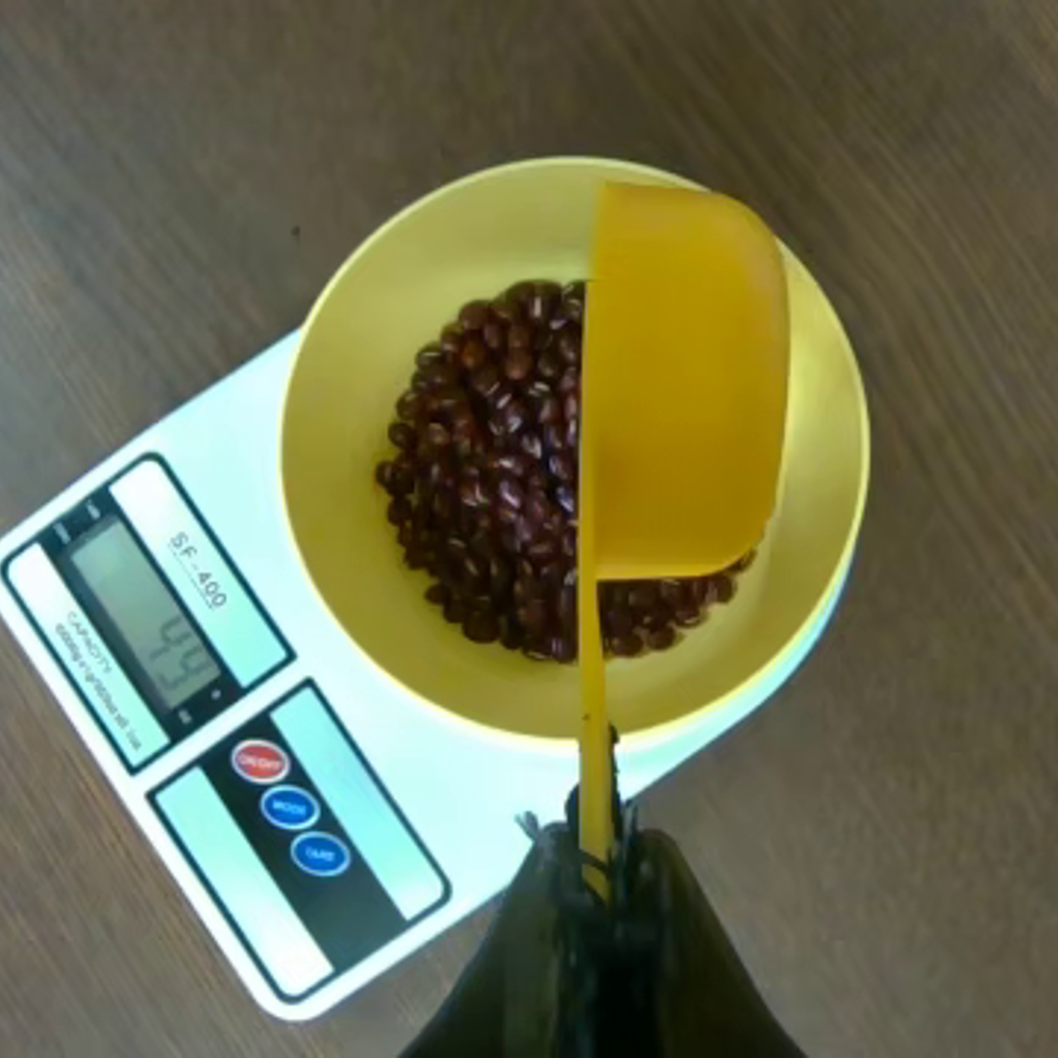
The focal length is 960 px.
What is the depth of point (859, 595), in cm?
27.7
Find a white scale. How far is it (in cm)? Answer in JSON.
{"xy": [324, 806], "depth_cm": 24.7}
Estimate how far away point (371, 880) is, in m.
0.246
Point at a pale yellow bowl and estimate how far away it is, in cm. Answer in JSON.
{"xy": [495, 233], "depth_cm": 21.2}
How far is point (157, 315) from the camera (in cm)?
27.8
